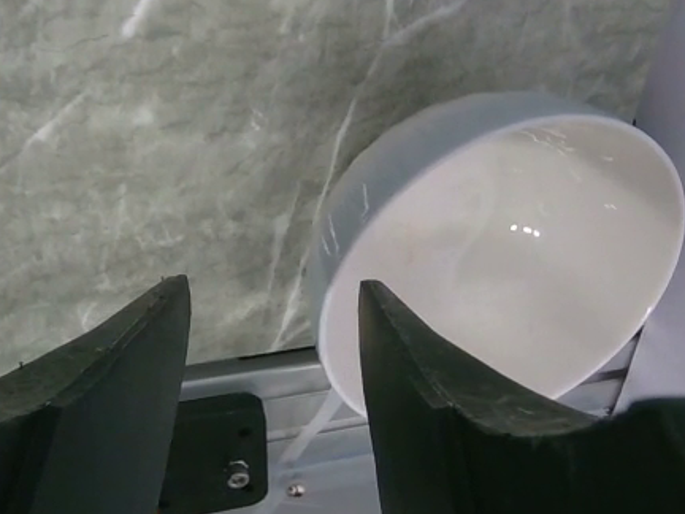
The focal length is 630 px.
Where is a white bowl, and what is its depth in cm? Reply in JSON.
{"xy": [522, 216], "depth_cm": 22.4}
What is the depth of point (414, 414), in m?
0.079
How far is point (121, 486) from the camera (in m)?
0.094
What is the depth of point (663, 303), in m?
0.290
